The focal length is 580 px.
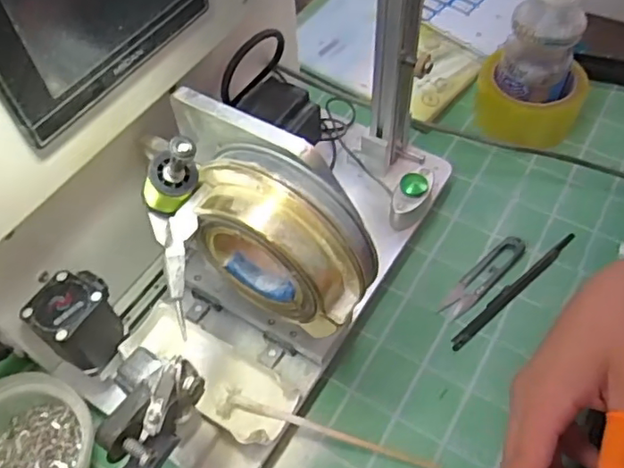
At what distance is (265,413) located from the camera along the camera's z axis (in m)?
0.41

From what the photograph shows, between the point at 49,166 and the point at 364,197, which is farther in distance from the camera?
the point at 364,197

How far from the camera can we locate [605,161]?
1.841 feet

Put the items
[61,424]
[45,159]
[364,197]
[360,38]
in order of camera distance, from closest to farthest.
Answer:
[45,159] < [61,424] < [364,197] < [360,38]

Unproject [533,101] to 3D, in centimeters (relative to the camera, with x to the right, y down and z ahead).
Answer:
(21.0, -12.6, 54.8)

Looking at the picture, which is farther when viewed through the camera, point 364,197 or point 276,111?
point 364,197

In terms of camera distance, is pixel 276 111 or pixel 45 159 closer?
pixel 45 159

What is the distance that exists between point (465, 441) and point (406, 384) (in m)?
0.06

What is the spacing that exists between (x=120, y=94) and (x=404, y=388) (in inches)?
11.56

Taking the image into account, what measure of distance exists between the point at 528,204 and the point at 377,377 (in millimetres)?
220

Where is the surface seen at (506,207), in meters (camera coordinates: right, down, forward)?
(0.180, -0.024, 0.534)

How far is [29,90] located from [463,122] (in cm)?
45.2

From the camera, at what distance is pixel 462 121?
610 mm

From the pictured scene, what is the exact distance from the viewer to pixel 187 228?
0.32 metres

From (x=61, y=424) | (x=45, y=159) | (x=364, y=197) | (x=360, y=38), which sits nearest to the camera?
(x=45, y=159)

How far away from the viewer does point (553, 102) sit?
53.9 cm

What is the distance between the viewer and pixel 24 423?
41.3 cm

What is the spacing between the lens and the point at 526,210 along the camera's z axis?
0.53 meters

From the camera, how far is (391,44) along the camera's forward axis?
41.7 centimetres

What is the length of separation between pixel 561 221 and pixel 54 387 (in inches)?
17.31

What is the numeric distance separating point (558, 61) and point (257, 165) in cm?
34.9

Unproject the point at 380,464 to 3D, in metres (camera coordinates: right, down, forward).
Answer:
(0.049, 0.164, 0.410)

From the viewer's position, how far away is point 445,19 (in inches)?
25.91
